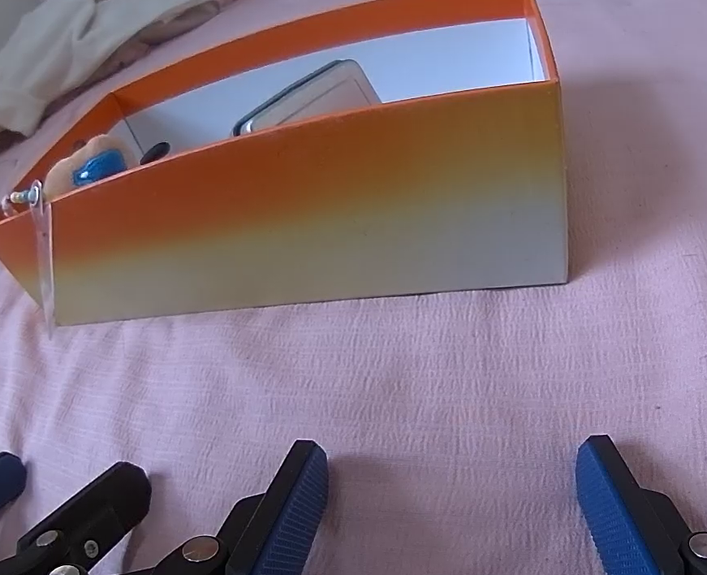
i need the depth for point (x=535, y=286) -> 13.8 centimeters
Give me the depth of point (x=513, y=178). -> 11.8 centimeters
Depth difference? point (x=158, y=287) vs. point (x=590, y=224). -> 2.8 centimeters
